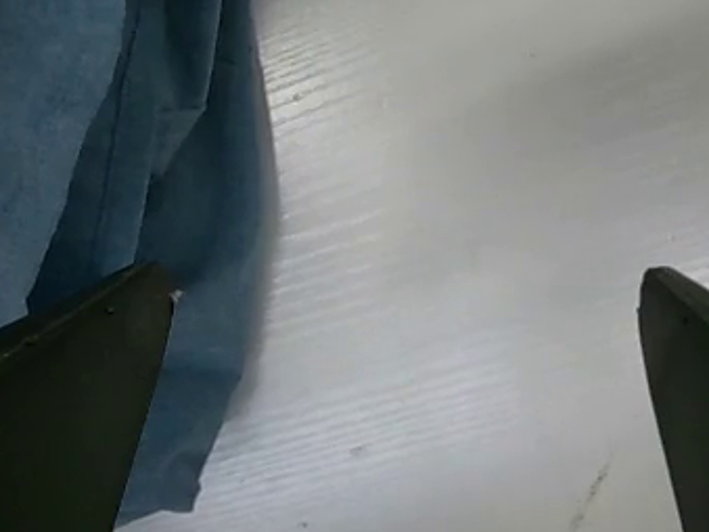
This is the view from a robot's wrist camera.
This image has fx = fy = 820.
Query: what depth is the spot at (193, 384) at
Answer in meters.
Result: 0.30 meters.
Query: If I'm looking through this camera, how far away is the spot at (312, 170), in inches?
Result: 11 inches.
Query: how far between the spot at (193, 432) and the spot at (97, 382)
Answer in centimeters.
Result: 18 centimeters.
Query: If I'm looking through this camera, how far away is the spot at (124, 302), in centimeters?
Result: 13 centimeters.
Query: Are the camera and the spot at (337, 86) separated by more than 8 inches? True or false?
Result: True.
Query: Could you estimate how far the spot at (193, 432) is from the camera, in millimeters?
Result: 303 millimeters.
